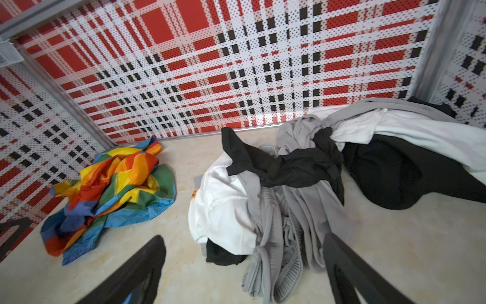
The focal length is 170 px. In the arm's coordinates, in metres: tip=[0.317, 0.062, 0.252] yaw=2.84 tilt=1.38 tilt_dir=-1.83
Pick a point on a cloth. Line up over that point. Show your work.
Cloth: pixel (397, 171)
Where the gripper would land: below the image
Gap right in the image ≈ 0.239 m
Gap up in the image ≈ 0.173 m
Image right, in the arm's axes = (cos(yaw), sin(yaw)) = (cos(2.84), sin(2.84)) = (-0.955, 0.297)
Image up, in the arm's axes = (-sin(yaw), cos(yaw)) = (-0.297, -0.955)
Move = gap right × image right + gap up × image up = 0.239 × (-0.955, 0.297) + 0.173 × (-0.297, -0.955) = (-0.280, -0.094) m
Target = tip + move = (0.317, 0.062) + (-0.280, -0.094) = (0.037, -0.032) m
Distance to move = √((-0.280)² + (-0.094)²) = 0.295 m
Already lined up (within 0.02 m)? 0.295 ≥ 0.02, so no
